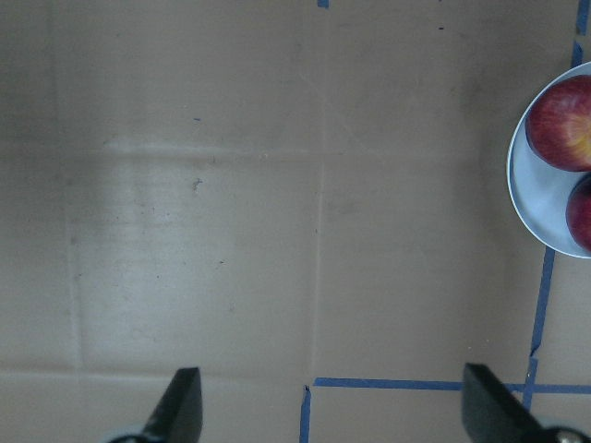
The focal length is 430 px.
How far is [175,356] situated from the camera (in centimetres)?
45.2

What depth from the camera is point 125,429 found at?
468mm

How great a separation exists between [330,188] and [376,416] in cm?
25.5

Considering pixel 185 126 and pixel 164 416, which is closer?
pixel 164 416

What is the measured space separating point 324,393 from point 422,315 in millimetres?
135

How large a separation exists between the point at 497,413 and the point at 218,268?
34.3 cm

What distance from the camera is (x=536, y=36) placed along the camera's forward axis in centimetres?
38.9

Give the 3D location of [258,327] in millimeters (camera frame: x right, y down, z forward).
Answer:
(-45, 113, 445)

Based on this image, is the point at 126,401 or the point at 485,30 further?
the point at 126,401

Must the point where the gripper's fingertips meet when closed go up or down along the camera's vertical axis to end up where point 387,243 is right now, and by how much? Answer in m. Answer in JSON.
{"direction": "up", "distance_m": 0.035}

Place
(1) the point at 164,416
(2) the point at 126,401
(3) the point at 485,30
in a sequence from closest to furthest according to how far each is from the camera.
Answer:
(1) the point at 164,416 < (3) the point at 485,30 < (2) the point at 126,401

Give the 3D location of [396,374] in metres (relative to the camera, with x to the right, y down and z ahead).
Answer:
(0.102, 0.166, 0.454)

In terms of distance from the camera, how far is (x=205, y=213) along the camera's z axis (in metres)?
0.423

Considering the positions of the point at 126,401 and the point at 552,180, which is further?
the point at 126,401

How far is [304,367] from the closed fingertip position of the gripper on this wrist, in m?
0.310

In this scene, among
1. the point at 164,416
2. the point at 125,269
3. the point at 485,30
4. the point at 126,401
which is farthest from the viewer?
the point at 126,401

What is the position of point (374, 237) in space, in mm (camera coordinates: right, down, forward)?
(73, 19, 426)

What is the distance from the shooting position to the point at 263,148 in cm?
41.0

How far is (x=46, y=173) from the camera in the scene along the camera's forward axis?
41.5 centimetres

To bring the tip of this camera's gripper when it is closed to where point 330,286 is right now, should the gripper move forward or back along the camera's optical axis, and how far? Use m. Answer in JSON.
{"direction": "forward", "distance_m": 0.277}

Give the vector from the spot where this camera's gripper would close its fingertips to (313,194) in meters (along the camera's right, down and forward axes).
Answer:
(0.001, -0.084, 0.259)

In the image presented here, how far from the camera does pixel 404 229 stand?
0.425m

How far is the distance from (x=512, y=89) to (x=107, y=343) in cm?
47.8

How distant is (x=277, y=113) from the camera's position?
0.404 m

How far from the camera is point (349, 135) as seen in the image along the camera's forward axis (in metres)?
0.408

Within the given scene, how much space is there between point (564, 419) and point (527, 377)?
0.069 meters

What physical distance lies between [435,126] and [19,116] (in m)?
0.396
